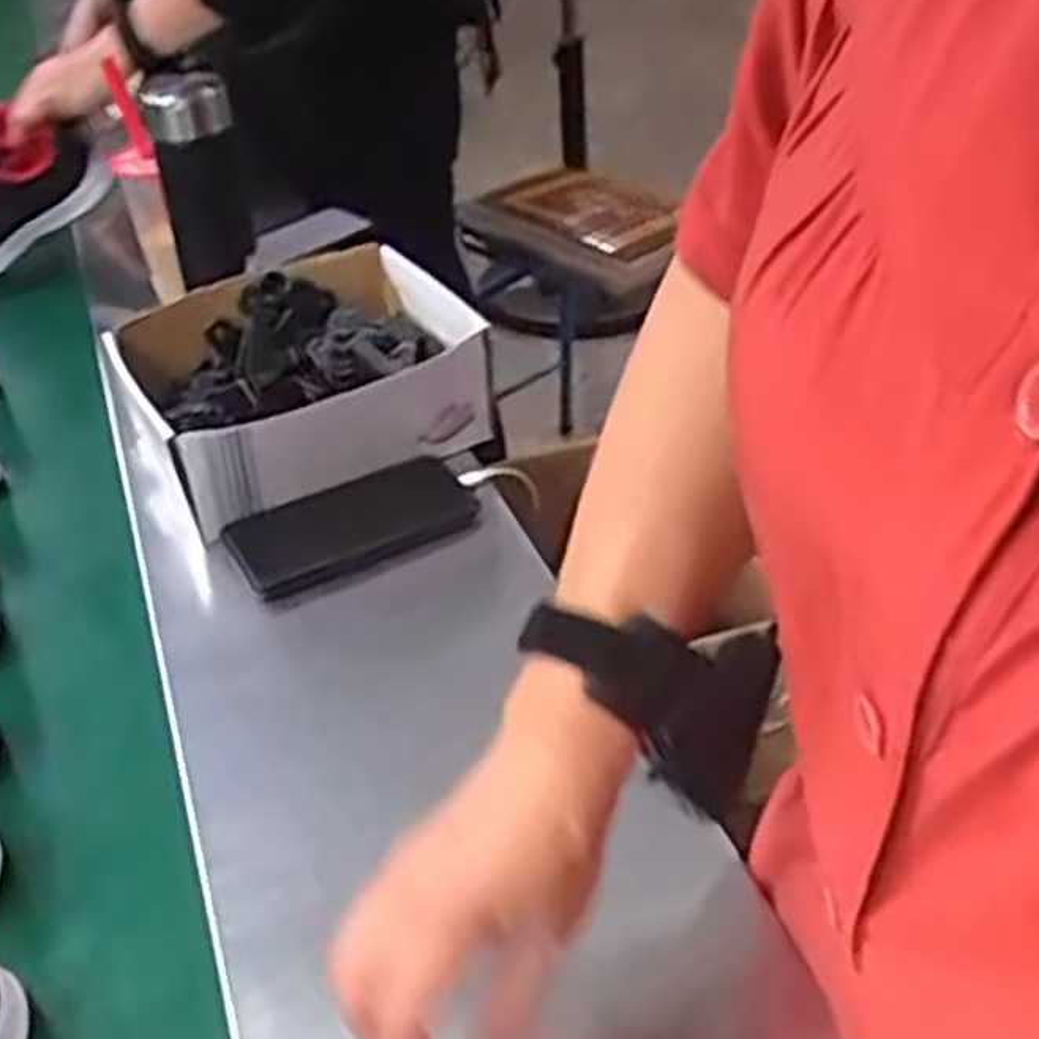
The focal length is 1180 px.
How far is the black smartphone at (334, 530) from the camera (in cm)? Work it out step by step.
Opposite edges: (240, 569), (469, 489)
Physical size across the line of sight ≈ 15.7 cm
Size in the image = √((469 - 240)² + (569 - 489)²) = 243 px
Distance from the camera = focal length × physical size / size in the image = 1180 × 15.7 / 243 = 76.2 cm
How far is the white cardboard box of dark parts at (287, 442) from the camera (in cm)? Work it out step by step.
Opposite edges: (152, 435), (483, 317)
Physical size across the line of sight ≈ 25.4 cm
Size in the image = √((483 - 152)² + (435 - 317)²) = 351 px
Distance from the camera = focal length × physical size / size in the image = 1180 × 25.4 / 351 = 85.4 cm
